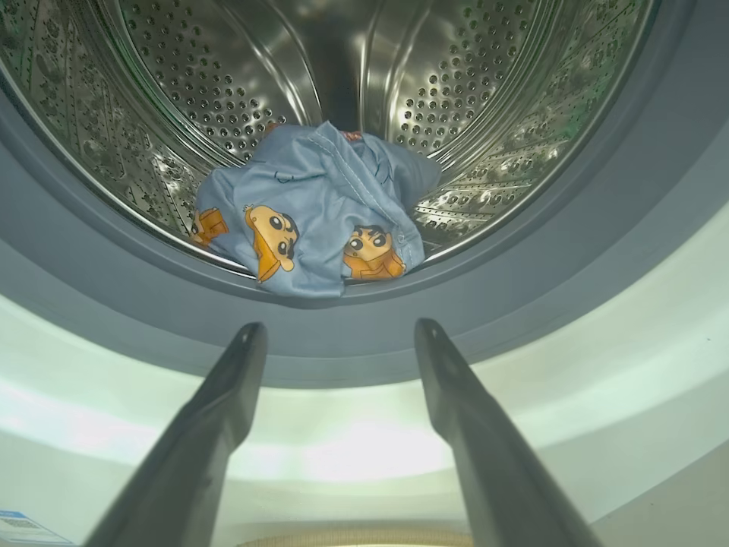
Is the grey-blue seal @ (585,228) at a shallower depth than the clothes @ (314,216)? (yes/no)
Yes
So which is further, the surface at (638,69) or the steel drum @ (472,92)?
steel drum @ (472,92)
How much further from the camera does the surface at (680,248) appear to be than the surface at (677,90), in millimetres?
22
